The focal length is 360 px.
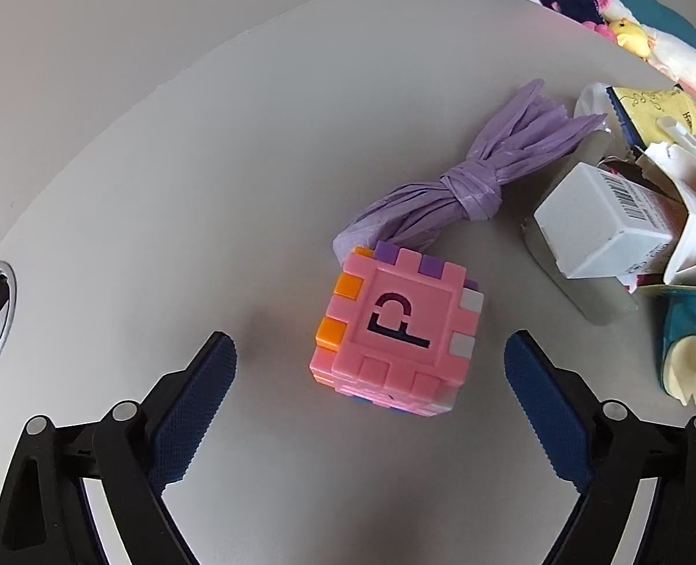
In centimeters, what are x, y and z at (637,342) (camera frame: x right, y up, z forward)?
(12.7, -3.0, 12.0)

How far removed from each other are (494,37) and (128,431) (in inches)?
12.97

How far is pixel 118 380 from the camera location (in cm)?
11.3

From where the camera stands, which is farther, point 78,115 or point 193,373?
point 78,115

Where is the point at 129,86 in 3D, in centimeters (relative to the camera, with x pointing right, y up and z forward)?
(-14.1, 11.8, 17.0)

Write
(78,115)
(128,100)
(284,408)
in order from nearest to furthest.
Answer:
(284,408) < (78,115) < (128,100)

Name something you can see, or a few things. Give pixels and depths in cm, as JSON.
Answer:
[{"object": "grey table", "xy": [140, 170], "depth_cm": 15.6}, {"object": "knotted purple plastic bag", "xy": [464, 188], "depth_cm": 12.4}, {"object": "pink puzzle cube", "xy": [389, 342], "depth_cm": 8.5}]

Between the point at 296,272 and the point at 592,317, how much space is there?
0.118 metres

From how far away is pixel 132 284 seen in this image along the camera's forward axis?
5.11 inches

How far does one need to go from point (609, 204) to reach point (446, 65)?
0.574 ft

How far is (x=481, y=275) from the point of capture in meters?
0.134

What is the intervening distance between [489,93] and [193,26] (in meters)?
0.203

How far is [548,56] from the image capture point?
0.715ft

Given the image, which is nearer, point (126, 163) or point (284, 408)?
point (284, 408)

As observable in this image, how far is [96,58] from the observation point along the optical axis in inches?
5.40

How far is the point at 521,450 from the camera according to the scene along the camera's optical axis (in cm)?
10.5

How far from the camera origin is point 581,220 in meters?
0.083

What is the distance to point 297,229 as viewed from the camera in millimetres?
142
